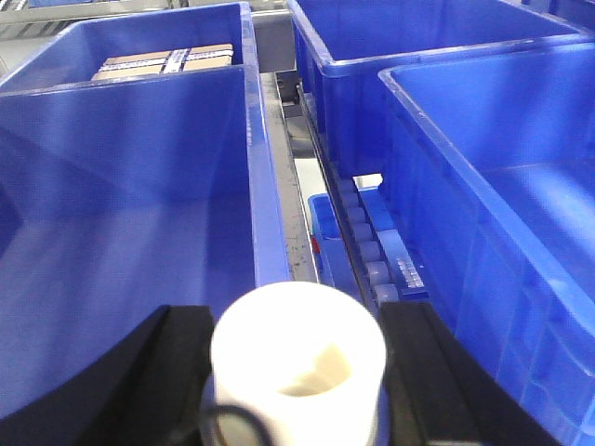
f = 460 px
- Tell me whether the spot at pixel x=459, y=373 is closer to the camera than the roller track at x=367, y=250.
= yes
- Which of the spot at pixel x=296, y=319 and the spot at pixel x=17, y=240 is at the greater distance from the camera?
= spot at pixel x=17, y=240
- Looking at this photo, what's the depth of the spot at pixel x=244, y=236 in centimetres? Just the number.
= 55.2
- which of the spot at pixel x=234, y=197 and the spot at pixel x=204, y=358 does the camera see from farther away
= spot at pixel x=234, y=197
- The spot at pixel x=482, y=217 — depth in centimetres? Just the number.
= 32.4
